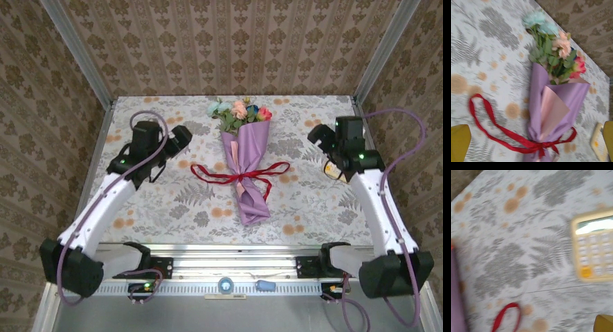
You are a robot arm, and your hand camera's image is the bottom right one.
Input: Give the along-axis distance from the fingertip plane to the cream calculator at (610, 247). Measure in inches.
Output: 7.0
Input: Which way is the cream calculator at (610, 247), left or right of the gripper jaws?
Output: right
